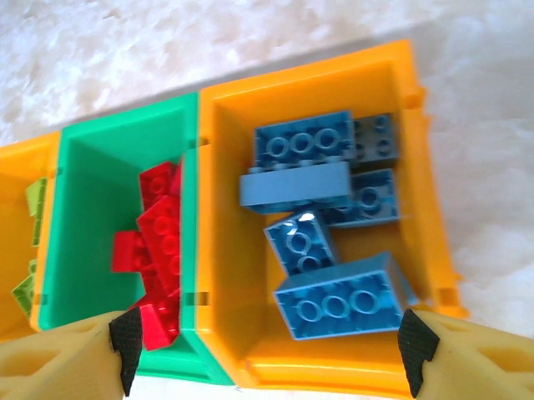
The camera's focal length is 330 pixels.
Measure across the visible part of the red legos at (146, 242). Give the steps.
Actual size: about 13.7 cm
Endpoints: (145, 346), (147, 170)
Apparent size = sqrt((147 - 145)^2 + (346 - 170)^2) = 176 px
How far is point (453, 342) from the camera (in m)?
0.070
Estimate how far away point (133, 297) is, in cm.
27.6
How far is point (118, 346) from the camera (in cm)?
8.3
